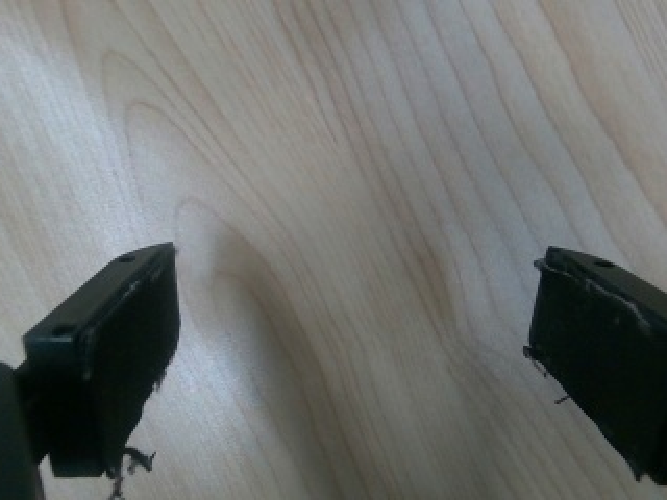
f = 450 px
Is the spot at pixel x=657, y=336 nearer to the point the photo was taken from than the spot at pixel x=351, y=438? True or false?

true

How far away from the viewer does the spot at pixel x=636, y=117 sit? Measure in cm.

~13.1 centimeters

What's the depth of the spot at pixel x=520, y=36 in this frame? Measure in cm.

~12.8 centimeters

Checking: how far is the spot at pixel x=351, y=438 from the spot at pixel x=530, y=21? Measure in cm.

~12.6 centimeters

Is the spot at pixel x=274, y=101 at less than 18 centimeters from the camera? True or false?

true

